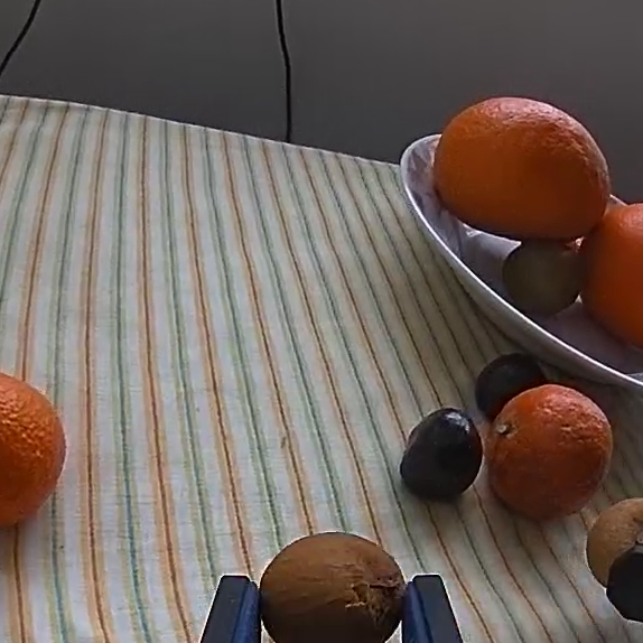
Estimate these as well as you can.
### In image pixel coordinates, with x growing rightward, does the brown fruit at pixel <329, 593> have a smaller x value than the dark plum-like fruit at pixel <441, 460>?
yes

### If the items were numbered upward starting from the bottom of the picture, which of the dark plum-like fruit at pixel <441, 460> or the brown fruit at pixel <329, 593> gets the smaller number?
the brown fruit

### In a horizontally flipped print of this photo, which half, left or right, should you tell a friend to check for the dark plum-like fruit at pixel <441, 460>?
left

